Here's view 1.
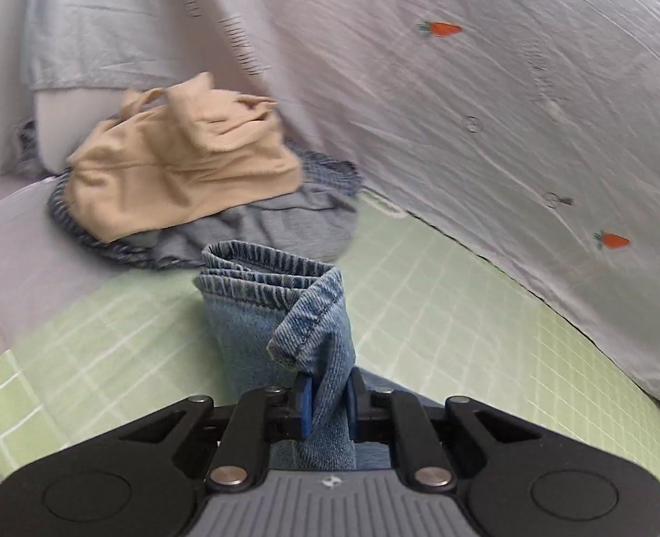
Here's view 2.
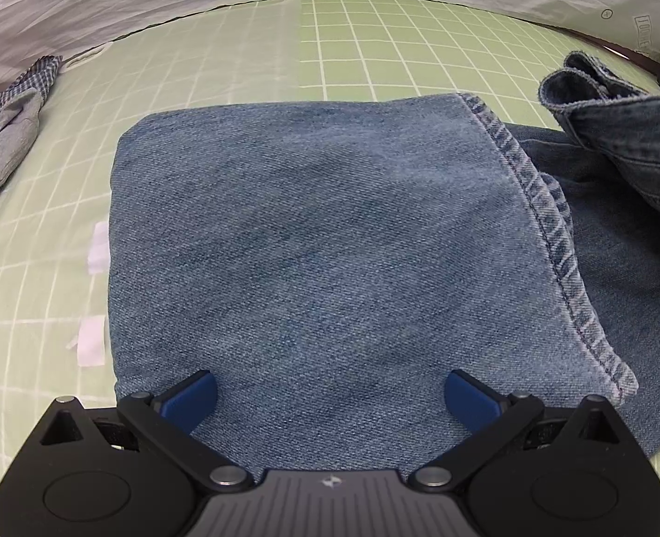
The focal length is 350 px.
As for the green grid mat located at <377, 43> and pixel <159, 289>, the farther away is the green grid mat located at <377, 43>.
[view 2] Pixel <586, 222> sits 177 mm from the camera.
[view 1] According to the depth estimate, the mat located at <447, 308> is 426 mm from the camera.
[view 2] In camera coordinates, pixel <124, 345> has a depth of 131 mm.
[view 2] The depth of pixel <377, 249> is 146 mm.
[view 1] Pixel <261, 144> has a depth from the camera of 351 mm.
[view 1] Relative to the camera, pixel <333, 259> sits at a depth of 415 mm.
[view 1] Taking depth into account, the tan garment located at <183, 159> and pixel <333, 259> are 210 mm apart.
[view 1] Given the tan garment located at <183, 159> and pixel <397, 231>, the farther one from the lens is pixel <397, 231>.
